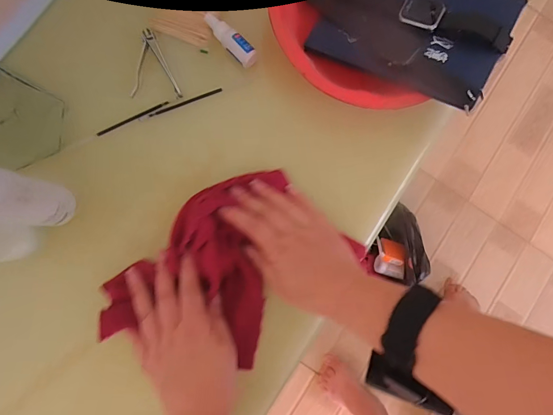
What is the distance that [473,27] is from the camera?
1.119 ft

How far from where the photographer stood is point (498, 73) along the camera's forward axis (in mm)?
1009

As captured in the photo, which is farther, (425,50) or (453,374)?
(425,50)

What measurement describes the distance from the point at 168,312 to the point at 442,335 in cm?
23.1

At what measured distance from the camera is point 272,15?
342 mm

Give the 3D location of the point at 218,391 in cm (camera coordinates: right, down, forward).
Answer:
(-4.9, 15.6, 30.2)

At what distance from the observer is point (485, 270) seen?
94.7cm

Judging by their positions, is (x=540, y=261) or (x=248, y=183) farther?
(x=540, y=261)

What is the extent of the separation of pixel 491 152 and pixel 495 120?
9.2 centimetres

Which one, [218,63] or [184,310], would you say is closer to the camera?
[184,310]

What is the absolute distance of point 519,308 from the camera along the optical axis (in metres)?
0.936

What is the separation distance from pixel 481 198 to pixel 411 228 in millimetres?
270

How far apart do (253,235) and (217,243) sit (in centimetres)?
3.5

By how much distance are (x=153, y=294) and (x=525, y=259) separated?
0.999 meters

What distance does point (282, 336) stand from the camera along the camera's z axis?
371 mm

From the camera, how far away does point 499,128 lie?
3.245ft

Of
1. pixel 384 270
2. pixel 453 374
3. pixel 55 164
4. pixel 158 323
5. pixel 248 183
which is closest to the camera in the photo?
pixel 453 374

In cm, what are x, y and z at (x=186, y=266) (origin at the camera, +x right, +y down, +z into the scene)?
(-8.5, 5.6, 33.8)

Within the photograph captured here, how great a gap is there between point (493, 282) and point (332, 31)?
860mm

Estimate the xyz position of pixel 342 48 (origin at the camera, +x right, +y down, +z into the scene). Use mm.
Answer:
(67, -164, 366)

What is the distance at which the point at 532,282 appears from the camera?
949 mm

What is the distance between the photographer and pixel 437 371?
0.786ft

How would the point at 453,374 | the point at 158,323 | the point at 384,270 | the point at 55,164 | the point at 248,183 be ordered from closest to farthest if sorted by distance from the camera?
the point at 453,374
the point at 158,323
the point at 248,183
the point at 55,164
the point at 384,270
